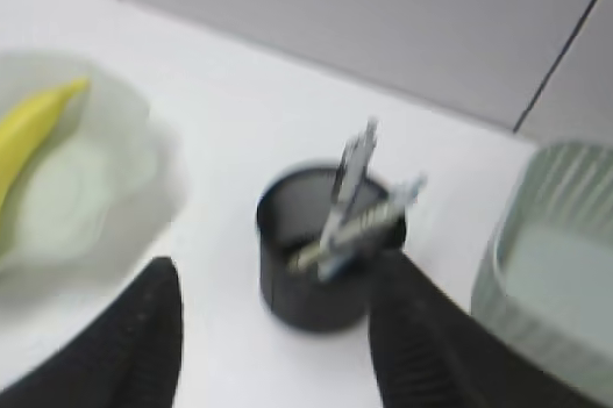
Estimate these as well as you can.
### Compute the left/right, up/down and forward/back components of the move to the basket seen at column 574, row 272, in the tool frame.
Right by 204 mm, then down by 144 mm, then forward by 225 mm.

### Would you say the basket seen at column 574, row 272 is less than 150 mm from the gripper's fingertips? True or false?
False.

